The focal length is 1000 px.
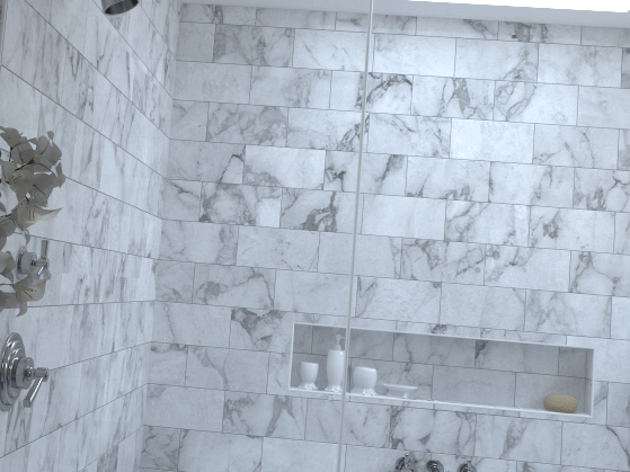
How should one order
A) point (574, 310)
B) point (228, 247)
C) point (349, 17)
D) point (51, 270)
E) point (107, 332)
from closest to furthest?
1. point (51, 270)
2. point (107, 332)
3. point (574, 310)
4. point (228, 247)
5. point (349, 17)

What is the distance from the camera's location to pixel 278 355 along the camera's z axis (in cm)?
581

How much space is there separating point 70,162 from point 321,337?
178cm

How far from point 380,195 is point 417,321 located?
2.83 ft

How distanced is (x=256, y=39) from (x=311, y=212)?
137 centimetres

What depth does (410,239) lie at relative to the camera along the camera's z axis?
606 centimetres

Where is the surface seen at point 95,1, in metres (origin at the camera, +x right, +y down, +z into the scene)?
(-1.30, -1.39, 5.80)

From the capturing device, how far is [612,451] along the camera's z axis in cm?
540

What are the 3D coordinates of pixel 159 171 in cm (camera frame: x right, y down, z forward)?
(-99, -41, 632)

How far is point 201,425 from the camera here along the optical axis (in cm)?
569

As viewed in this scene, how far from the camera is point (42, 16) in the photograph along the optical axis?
542 centimetres

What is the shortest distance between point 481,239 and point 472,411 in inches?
41.6

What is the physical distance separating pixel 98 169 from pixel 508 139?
2546 mm

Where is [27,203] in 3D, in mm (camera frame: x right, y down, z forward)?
(-321, -36, 1099)

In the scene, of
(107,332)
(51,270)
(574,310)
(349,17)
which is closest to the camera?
(51,270)

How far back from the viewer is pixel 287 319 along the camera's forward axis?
591cm

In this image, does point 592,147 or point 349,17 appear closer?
point 592,147

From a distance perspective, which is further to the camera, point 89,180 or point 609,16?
point 609,16

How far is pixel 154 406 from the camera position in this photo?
228 inches

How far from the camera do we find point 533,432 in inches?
215

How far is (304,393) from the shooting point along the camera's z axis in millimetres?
5681

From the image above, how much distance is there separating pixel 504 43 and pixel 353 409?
8.64ft

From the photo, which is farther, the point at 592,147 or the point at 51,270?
the point at 592,147
